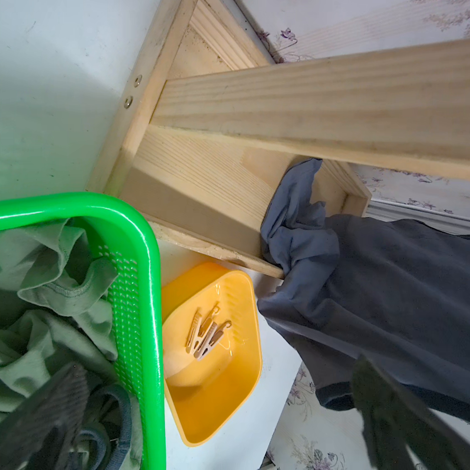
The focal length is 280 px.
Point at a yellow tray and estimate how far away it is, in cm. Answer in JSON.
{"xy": [208, 388], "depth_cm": 47.9}
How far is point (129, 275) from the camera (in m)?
0.26
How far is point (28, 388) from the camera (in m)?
0.23
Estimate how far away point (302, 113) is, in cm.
14.6
